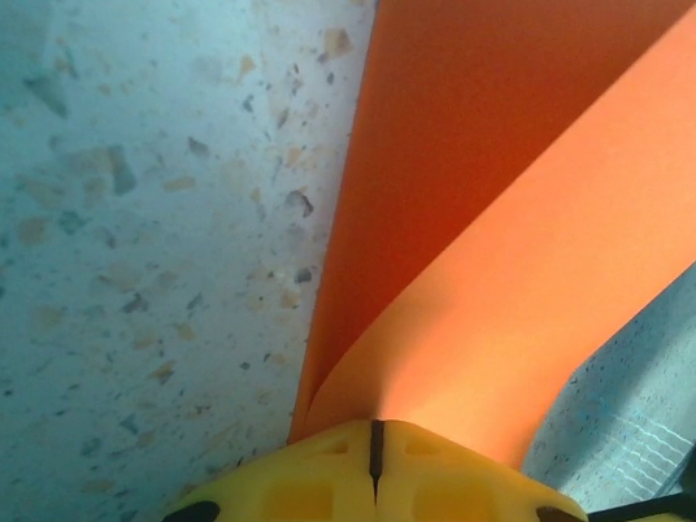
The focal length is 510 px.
If you stretched a string from point (675, 499) straight to point (83, 385), how long would it be? Reply in plain English. The distance is about 180 mm.
Calculate the distance from point (135, 16) to point (279, 243). Reply in plain English. About 29 mm apart.
Can you tell if point (373, 313) is more than 100 mm away from the camera? no
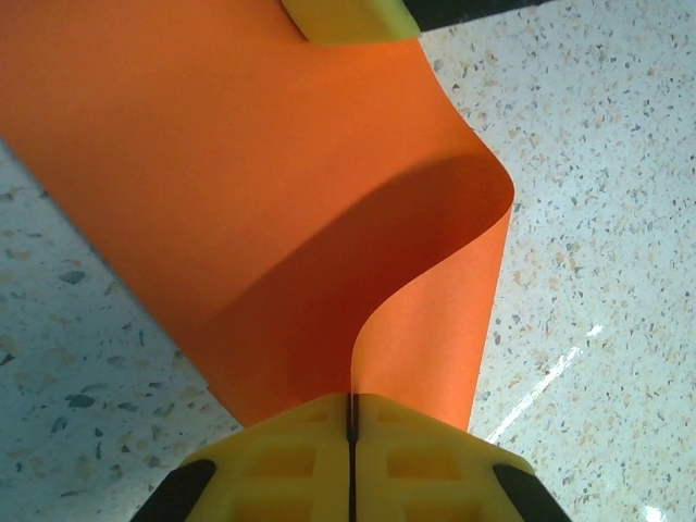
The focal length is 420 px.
If you stretched a string from point (129, 445) straight to point (519, 157), how long would it be? Reply in plain English. The distance is about 133 mm.
Calculate the distance from point (426, 393) to point (107, 189). Reply in plain English. About 95 mm apart.
Can you tell if point (233, 64) is more than 45 mm away from the camera? yes
